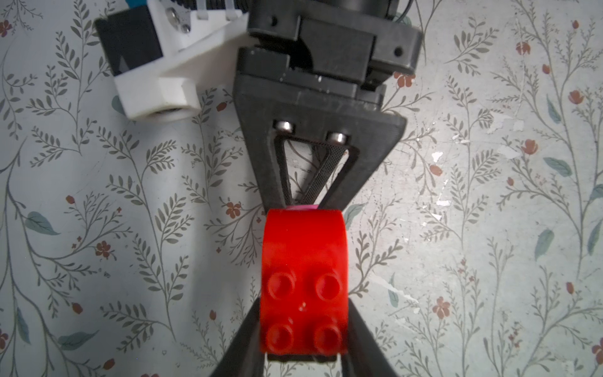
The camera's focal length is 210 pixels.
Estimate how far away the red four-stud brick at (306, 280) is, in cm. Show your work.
Physical size: about 3.1 cm
Edges: (261, 279), (347, 281)
Size in the image = sqrt((347 - 261)^2 + (281 - 279)^2) = 86 px
Distance from the camera = focal length * physical size / size in the image = 210 * 3.1 / 86 = 7.6 cm
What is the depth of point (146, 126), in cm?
18.6
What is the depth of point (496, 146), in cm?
17.6
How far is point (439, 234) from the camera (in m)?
0.171
